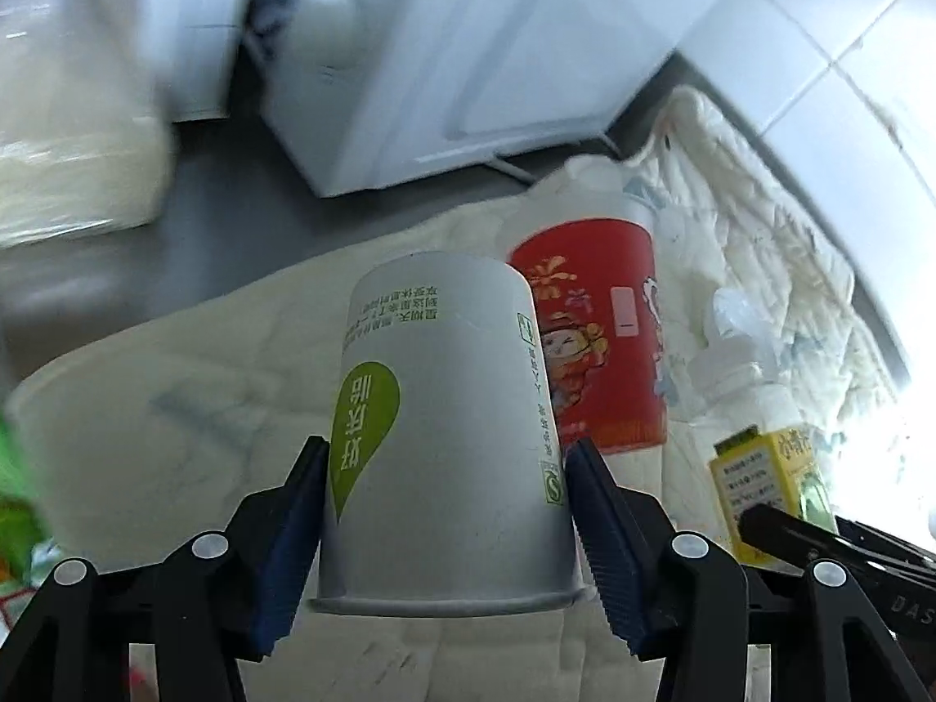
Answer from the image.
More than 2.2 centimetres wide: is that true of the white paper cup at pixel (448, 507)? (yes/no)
yes

